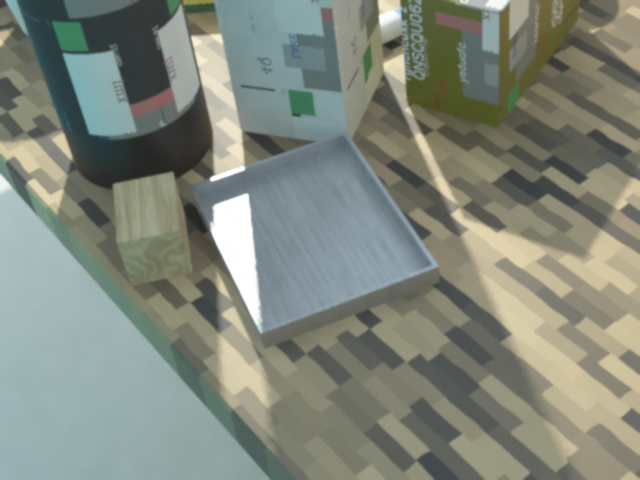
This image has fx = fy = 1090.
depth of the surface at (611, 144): 0.63 m
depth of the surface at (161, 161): 0.64 m
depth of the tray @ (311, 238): 0.60 m
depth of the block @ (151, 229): 0.58 m
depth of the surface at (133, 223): 0.58 m
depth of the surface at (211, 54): 0.74 m
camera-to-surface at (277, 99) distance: 0.65 m
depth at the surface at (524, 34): 0.64 m
